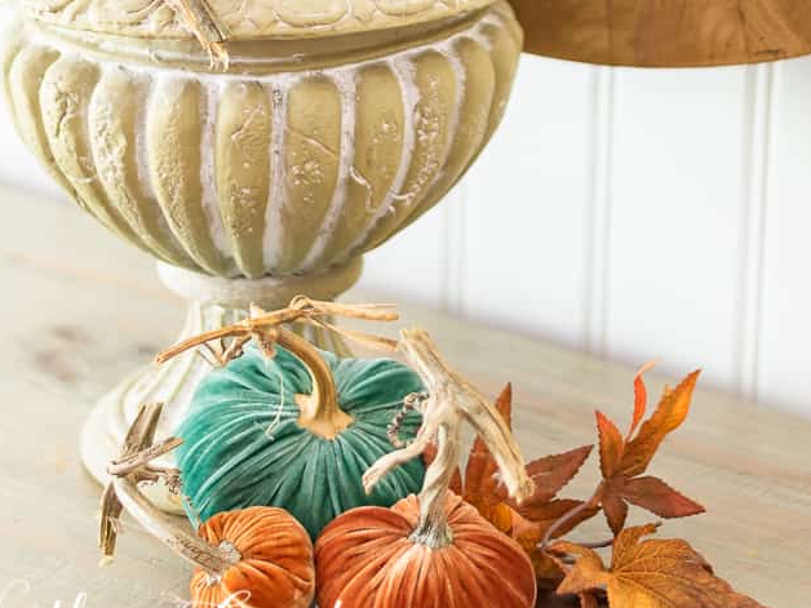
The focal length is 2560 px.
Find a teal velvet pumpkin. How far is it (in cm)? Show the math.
Location: (284, 449)
Endpoints: (176, 452), (416, 421)
Size in pixels = sqrt((416 - 176)^2 + (452 - 421)^2) = 242 px
True size ≈ 10.9 cm
Distance = focal length * true size / size in pixels = 2560 * 10.9 / 242 = 115.3 cm
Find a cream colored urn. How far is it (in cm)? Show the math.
Location: (261, 121)
Endpoints: (48, 168), (521, 40)
Size in pixels = sqrt((521 - 48)^2 + (168 - 40)^2) = 490 px
True size ≈ 22.7 cm
Distance = focal length * true size / size in pixels = 2560 * 22.7 / 490 = 118.6 cm
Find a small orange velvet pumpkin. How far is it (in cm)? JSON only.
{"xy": [430, 547], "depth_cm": 109.4}
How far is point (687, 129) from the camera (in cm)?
142.2
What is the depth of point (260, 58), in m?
1.16
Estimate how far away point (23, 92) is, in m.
1.22
